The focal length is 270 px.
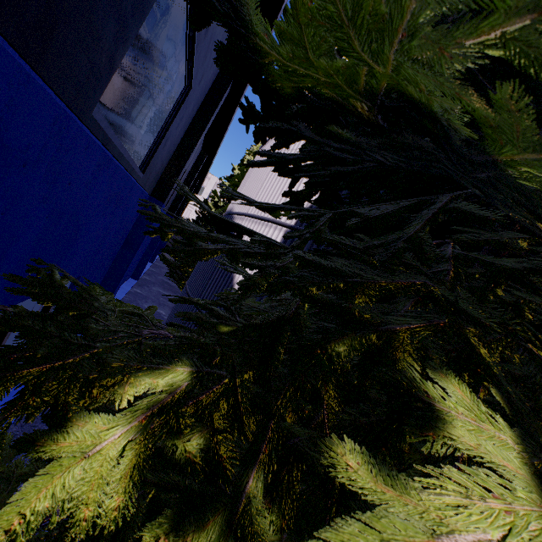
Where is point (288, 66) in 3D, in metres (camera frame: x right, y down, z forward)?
(0.08, -0.96, 1.28)

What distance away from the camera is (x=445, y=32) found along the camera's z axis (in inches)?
26.1

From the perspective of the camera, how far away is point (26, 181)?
2.58m

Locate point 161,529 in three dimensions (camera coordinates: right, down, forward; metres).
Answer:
(-0.53, 1.25, 1.31)

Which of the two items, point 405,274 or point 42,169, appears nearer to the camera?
point 405,274

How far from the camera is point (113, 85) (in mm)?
3451

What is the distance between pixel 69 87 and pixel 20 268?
2252 millimetres

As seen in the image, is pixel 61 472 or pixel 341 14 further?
pixel 61 472

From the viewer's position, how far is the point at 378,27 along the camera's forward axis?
852 mm

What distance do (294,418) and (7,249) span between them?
336 cm

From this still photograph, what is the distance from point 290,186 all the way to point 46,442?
3.82m

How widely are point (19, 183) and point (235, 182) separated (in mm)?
21065

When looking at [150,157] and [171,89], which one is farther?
[150,157]

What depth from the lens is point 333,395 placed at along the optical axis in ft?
6.94

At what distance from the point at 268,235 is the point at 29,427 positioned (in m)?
6.17

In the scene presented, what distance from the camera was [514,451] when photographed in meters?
1.07

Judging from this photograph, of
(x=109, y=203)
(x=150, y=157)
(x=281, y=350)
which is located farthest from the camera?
(x=150, y=157)

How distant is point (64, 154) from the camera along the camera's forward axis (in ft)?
9.71

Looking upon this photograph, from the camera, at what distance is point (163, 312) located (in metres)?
15.1

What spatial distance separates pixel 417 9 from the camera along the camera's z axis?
688 mm

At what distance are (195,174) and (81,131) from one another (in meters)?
16.8

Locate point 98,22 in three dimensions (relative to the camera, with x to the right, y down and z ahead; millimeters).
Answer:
(-1507, -2173, 2369)

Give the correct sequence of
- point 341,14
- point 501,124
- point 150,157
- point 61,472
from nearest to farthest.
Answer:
point 501,124 < point 341,14 < point 61,472 < point 150,157
